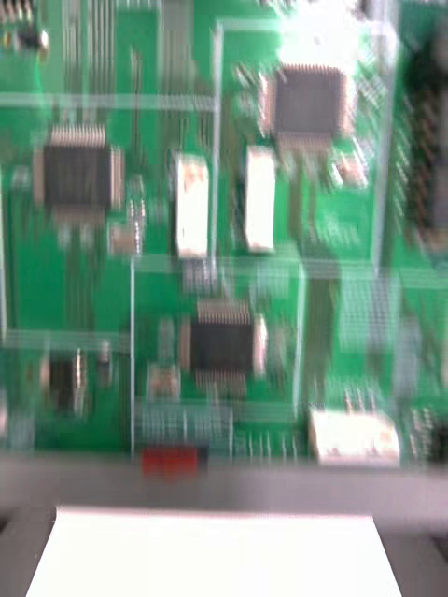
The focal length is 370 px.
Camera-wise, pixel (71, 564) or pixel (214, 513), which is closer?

pixel (214, 513)

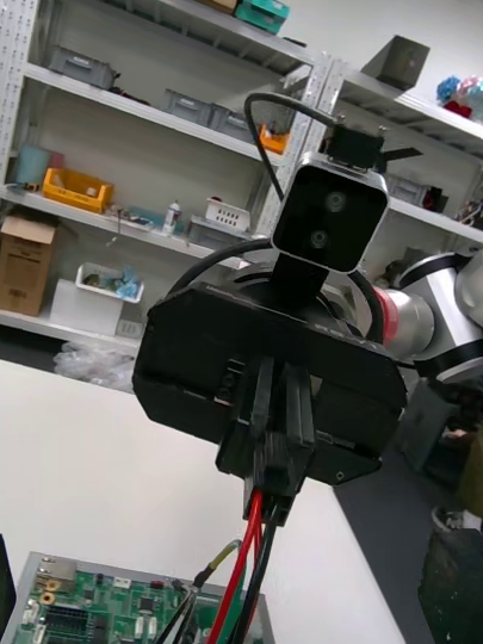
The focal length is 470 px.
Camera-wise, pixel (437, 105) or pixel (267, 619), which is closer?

pixel (267, 619)

